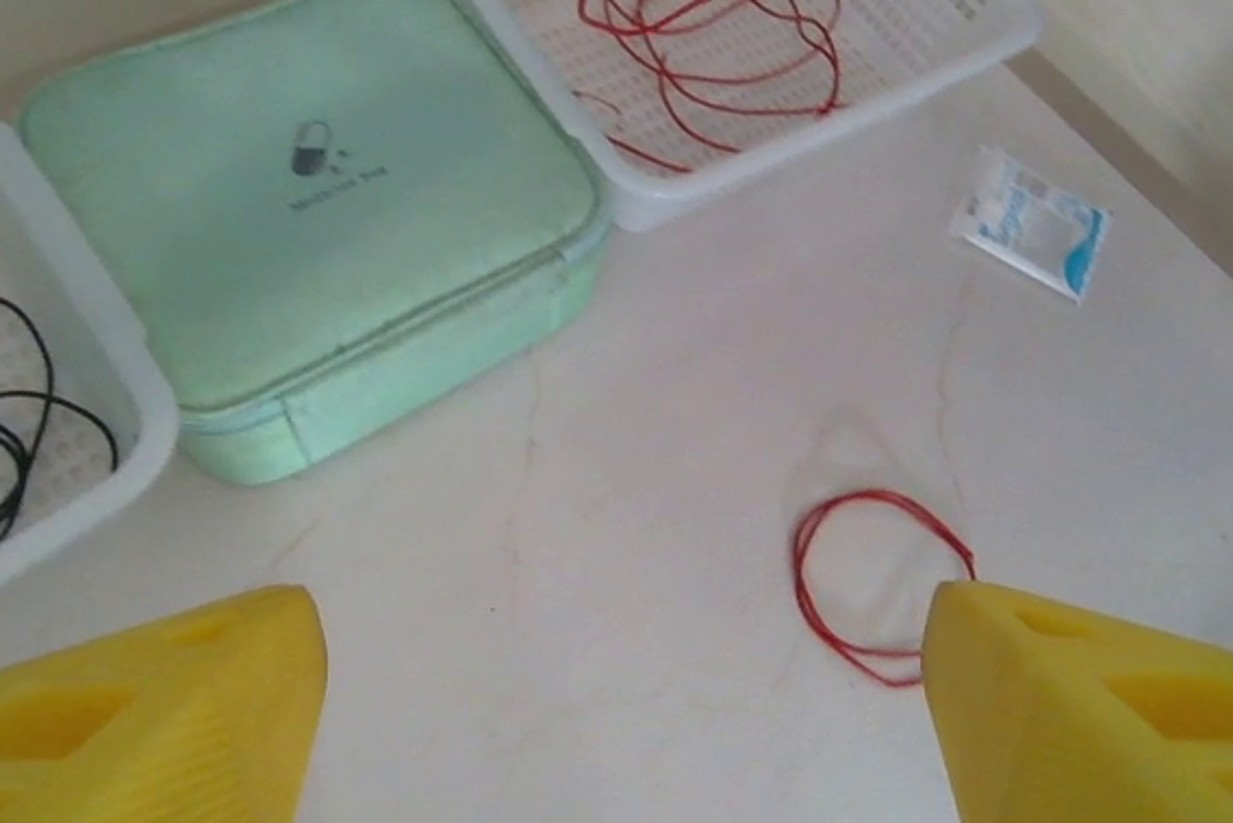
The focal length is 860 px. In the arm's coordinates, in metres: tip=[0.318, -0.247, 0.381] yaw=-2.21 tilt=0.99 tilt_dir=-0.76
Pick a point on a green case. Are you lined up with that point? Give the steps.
Green case: at (326, 205)
Going straight down, the gripper lands at: (492, 771)
Error right in the picture ≈ -0.103 m
Error up in the picture ≈ 0.247 m
Picture right, in the arm's axes = (cos(yaw), sin(yaw)) = (cos(-2.21), sin(-2.21)) = (-0.597, -0.803)
Picture up, in the arm's axes = (-sin(yaw), cos(yaw)) = (0.803, -0.597)
Move = error right × picture right + error up × picture up = -0.103 × (-0.597, -0.803) + 0.247 × (0.803, -0.597) = (0.260, -0.065) m
Goal = tip + move = (0.318, -0.247) + (0.260, -0.065) = (0.578, -0.312) m
Length of the move = √(0.260² + (-0.065)²) = 0.268 m
Lined up (within 0.02 m)? 0.268 ≥ 0.02, so no
